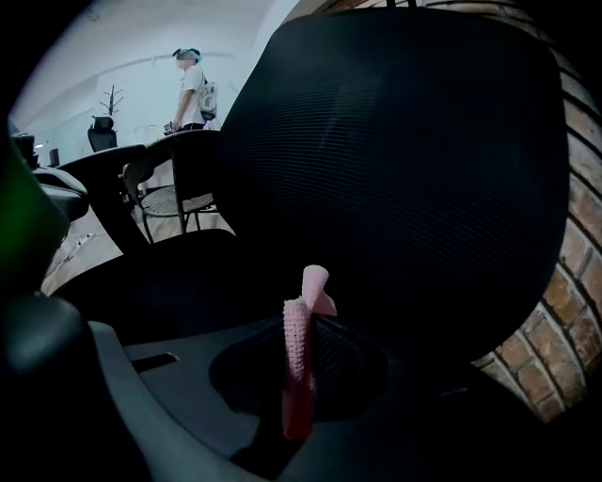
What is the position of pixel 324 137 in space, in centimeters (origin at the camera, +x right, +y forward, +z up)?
(2.4, 13.3, 11.1)

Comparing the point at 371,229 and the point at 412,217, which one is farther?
the point at 371,229

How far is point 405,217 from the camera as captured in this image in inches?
4.33

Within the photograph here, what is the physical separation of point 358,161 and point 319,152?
0.04 meters

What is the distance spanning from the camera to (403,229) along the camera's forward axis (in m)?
0.11

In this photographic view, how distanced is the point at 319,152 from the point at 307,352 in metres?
0.19

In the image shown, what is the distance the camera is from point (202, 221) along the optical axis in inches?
44.01

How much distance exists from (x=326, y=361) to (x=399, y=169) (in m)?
0.16

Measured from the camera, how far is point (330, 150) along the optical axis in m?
0.13

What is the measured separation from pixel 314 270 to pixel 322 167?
108 millimetres

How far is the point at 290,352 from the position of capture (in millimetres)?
88

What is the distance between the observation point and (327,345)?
0.08m

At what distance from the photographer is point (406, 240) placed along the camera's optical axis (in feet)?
0.37

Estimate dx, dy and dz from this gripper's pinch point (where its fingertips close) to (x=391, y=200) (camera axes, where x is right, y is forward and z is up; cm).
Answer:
(8.8, 0.7, 9.0)

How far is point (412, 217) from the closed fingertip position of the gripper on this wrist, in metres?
0.13

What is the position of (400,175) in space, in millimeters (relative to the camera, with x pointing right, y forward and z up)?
(87, 105, 58)

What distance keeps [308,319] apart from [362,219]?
0.338ft

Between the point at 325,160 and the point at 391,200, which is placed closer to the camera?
the point at 391,200

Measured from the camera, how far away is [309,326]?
97mm

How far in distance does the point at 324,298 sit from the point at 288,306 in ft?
0.12

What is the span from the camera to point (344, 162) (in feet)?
0.42

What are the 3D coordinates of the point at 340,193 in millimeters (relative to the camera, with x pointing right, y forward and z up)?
(39, 139, 49)
